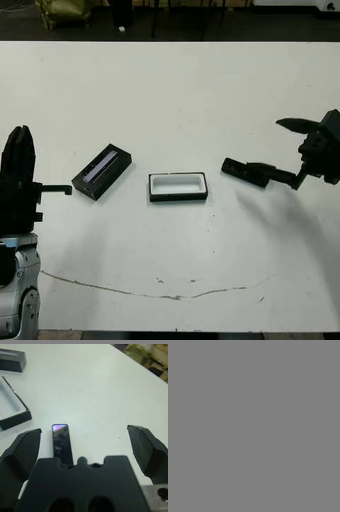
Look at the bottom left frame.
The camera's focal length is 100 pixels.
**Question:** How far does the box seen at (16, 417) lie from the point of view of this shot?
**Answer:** 16.7 cm

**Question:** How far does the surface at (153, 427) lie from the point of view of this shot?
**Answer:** 25.9 cm

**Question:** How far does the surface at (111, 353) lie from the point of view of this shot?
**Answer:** 50.6 cm

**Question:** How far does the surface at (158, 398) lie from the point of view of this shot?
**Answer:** 35.4 cm

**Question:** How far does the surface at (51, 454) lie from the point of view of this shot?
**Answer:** 16.2 cm

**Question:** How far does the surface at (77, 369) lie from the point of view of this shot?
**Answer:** 33.8 cm

